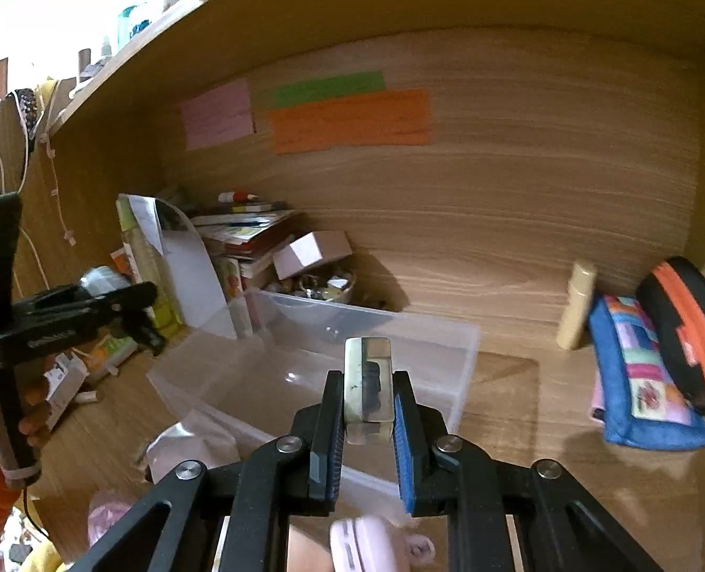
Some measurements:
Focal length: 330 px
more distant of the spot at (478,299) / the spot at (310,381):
the spot at (478,299)
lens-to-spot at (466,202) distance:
13 inches
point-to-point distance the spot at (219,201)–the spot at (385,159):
11 inches
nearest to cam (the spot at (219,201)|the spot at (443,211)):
the spot at (443,211)
